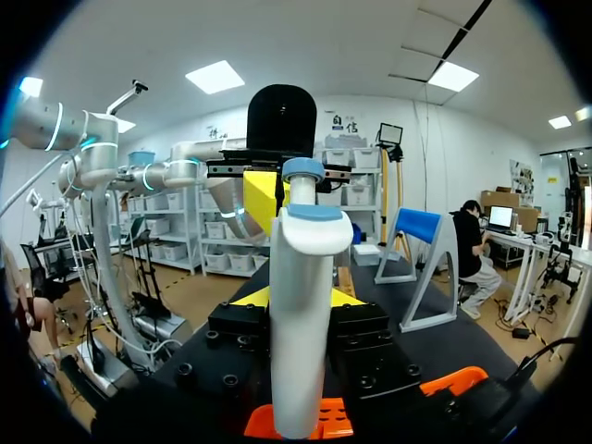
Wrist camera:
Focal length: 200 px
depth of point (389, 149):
2.03 meters
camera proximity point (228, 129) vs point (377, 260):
point (377, 260)
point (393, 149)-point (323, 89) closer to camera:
point (393, 149)
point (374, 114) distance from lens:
2.45 meters
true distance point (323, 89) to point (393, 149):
1.34 meters
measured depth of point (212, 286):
2.18 meters
